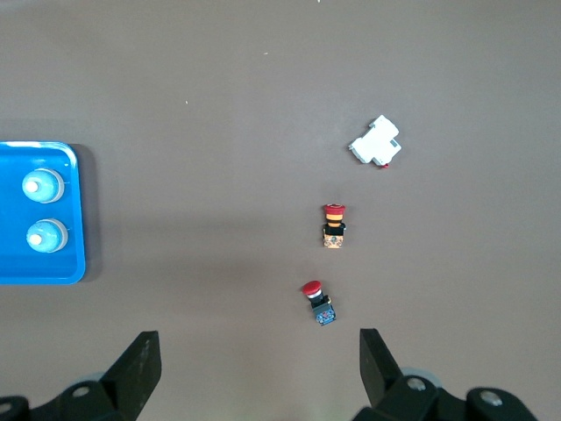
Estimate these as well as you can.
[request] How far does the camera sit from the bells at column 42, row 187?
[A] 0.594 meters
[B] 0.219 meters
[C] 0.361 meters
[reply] [A] 0.594 meters
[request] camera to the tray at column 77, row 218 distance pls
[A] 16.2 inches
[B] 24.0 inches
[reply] [B] 24.0 inches
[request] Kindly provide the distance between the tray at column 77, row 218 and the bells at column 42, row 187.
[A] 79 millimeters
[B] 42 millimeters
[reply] [A] 79 millimeters
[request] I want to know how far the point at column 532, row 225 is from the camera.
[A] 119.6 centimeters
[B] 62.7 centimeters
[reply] [B] 62.7 centimeters
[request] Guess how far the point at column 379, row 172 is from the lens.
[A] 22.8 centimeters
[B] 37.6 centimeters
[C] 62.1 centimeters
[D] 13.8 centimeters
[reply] [C] 62.1 centimeters
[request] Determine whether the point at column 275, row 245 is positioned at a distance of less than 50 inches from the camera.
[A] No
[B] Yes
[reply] [B] Yes
